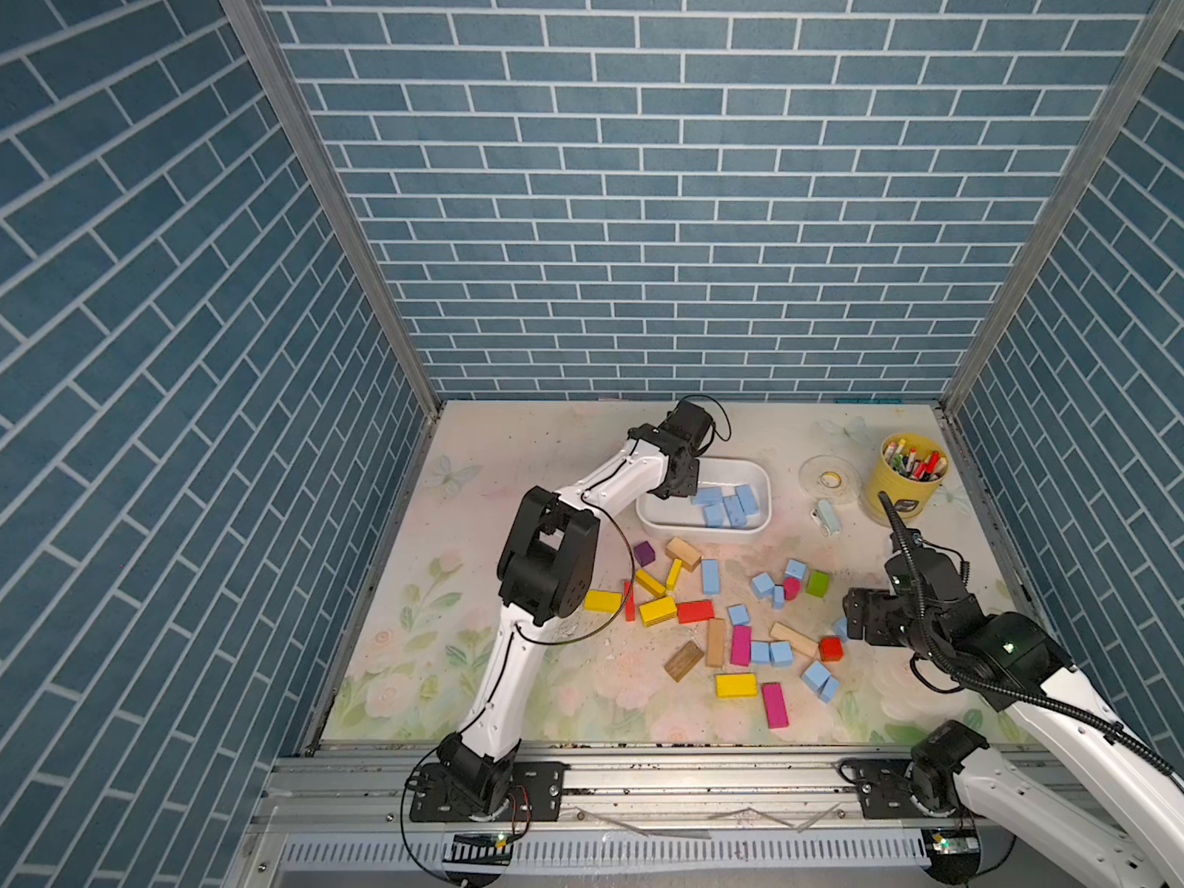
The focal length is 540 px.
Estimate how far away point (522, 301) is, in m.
1.066
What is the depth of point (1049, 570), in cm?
96.5
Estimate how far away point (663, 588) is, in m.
0.927
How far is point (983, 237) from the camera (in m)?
0.971
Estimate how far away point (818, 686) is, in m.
0.821
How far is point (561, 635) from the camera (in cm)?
89.9
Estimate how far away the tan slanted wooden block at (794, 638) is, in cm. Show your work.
Actual span ≈ 8.4 cm
Endpoints: (769, 626), (818, 651)
Span in pixels = sqrt((818 - 769)^2 + (651 - 626)^2) = 55 px
Distance from the camera = focal length * actual span / span in pixels = 540 * 8.4 / 55 = 82.5 cm
